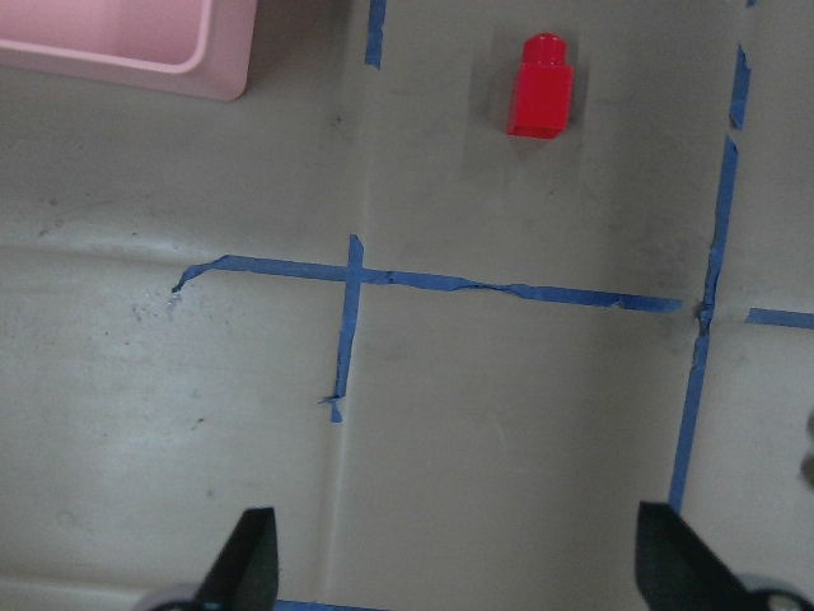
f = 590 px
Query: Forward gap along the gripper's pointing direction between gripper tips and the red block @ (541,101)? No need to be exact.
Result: Roughly 21 centimetres
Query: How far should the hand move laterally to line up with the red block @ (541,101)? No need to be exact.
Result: 6 centimetres right
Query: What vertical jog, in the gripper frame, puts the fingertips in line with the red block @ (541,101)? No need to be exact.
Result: 16 centimetres up
